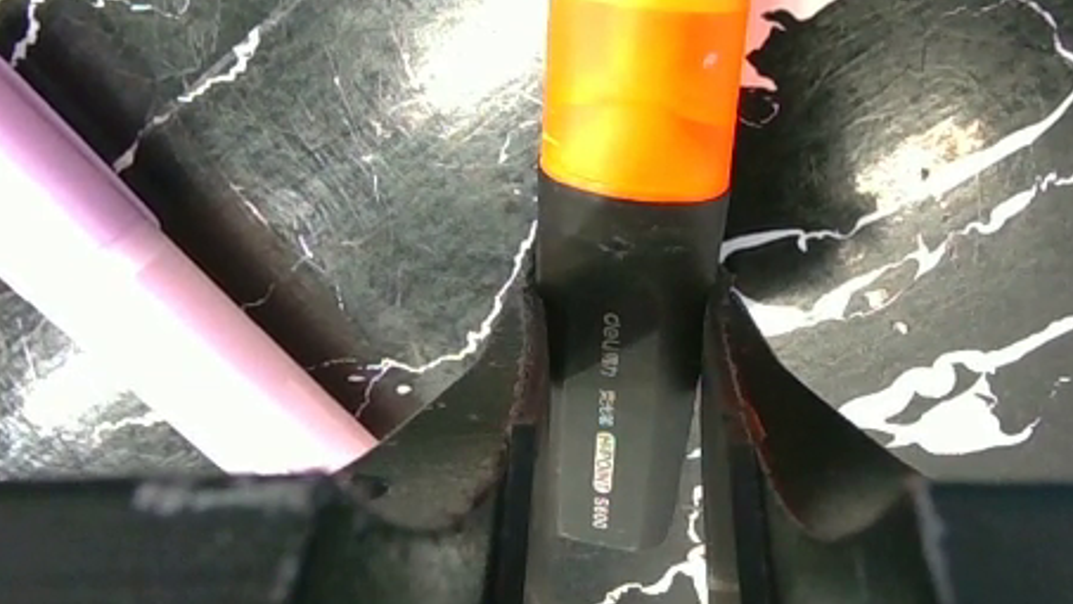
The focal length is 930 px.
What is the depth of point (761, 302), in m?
0.151
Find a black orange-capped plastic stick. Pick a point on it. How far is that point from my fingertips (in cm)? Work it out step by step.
Where the fingertips would meet: pixel (635, 313), depth ~ 14.9 cm
Black orange-capped plastic stick: pixel (650, 5), depth ~ 11.1 cm
Ahead = object depth - fingertip depth = 11.1 - 14.9 = -3.8 cm
Right of the fingertips ~ 0.2 cm
Down from the fingertips ~ -4.2 cm
Total distance = sqrt(ahead**2 + right**2 + down**2) = sqrt((-3.8)**2 + 0.2**2 + (-4.2)**2) = 5.7 cm
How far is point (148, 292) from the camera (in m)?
0.144
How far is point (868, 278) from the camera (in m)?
0.147
